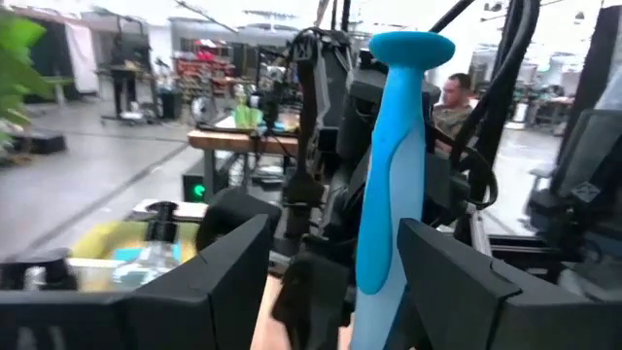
If you measured from the camera, would pixel (576, 277) or the blue dish brush located at (394, 165) be closer? Reply in plain English.
Answer:
The blue dish brush located at (394, 165) is closest.
From where this photo was taken, how far away is pixel (266, 112) (centimetres)? Reply in plain English.
Answer:
It's 268.1 cm away.
How far would I have to move to get from pixel (266, 112) to the blue dish brush located at (394, 165) in a straight line (centimetres)? Reply in plain English.
Answer:
The distance is about 265.3 cm.
What's the depth to pixel (402, 254) (centimetres)? Reply in plain English.
Answer:
The depth is 10.5 cm.
Estimate the distance from the camera to pixel (125, 247). Use centimetres. Reply in plain English.
Answer:
60.4 cm.
Need depth of pixel (602, 177) from the camera. Use centimetres. Reply in plain English.
Answer:
Roughly 65.0 cm.
How far off is pixel (602, 177) from pixel (125, 247) (centimetres)? Reply in plain English.
Answer:
Roughly 97.6 cm in a straight line.
Which is the more distant of pixel (144, 118) and pixel (15, 199)? Reply in plain English.
Answer:
Pixel (144, 118) sits farther back.
